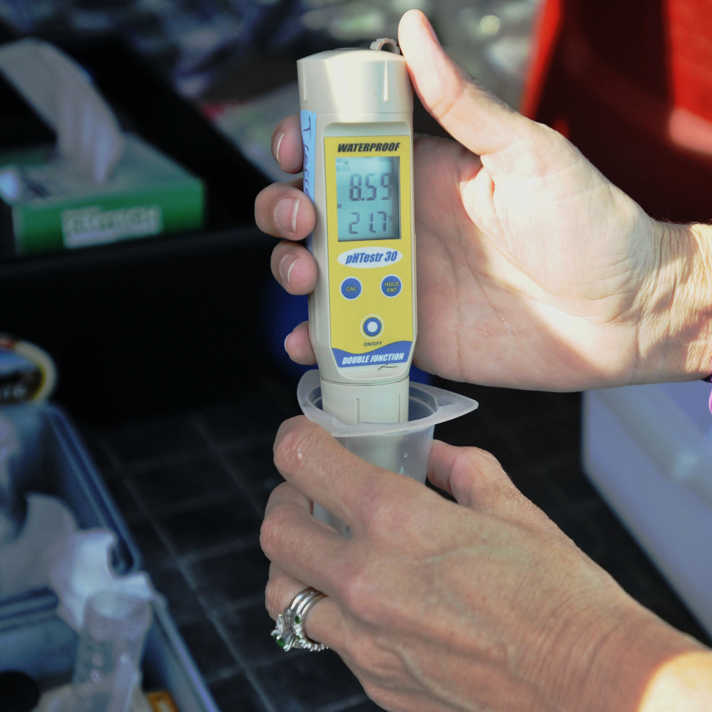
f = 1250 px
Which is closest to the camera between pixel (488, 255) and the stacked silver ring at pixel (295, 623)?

The stacked silver ring at pixel (295, 623)

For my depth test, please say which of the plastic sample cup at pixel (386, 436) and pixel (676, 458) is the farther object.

Pixel (676, 458)

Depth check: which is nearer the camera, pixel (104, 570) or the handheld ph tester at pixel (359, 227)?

The handheld ph tester at pixel (359, 227)

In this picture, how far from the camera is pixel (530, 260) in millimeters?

Approximately 495 mm

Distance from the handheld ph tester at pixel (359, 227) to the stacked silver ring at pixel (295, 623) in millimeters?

Approximately 138 mm

